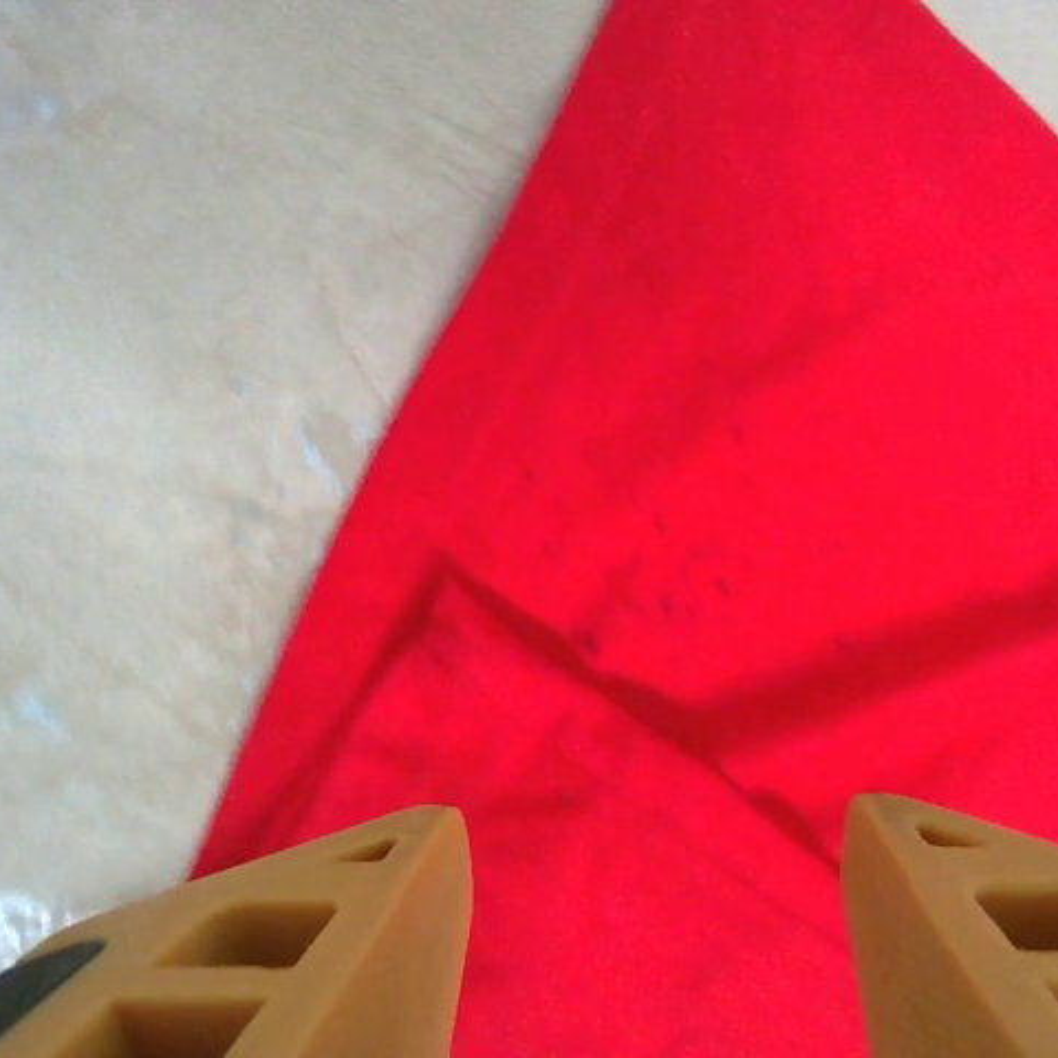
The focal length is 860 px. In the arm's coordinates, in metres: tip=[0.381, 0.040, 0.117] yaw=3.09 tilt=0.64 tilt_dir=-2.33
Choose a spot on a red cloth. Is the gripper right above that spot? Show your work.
Red cloth: pixel (829, 461)
Spot straight below the gripper: (446, 689)
Gap right in the image ≈ 0.096 m
Gap up in the image ≈ 0.052 m
Image right, in the arm's axes = (cos(yaw), sin(yaw)) = (cos(3.09), sin(3.09)) = (-0.999, 0.052)
Image up, in the arm's axes = (-sin(yaw), cos(yaw)) = (-0.052, -0.999)
Move = gap right × image right + gap up × image up = 0.096 × (-0.999, 0.052) + 0.052 × (-0.052, -0.999) = (-0.099, -0.047) m
New position = tip + move = (0.381, 0.040) + (-0.099, -0.047) = (0.282, -0.007) m
Distance to move = √((-0.099)² + (-0.047)²) = 0.110 m
Lined up (within 0.02 m)? 0.110 ≥ 0.02, so no
